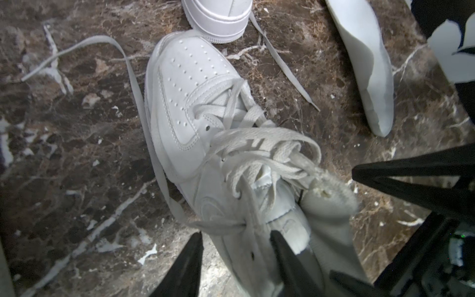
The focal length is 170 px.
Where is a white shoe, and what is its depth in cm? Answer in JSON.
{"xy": [220, 17], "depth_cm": 17.5}
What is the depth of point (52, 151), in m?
0.15
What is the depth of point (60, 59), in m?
0.17
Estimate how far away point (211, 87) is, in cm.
13.4
